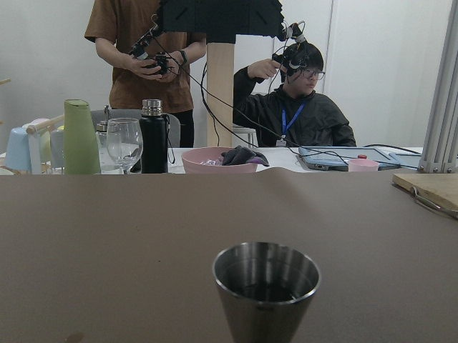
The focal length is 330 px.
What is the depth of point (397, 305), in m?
0.302
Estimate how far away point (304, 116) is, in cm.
167.8
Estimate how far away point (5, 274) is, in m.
0.329
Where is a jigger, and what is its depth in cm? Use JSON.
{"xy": [268, 281], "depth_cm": 16.6}
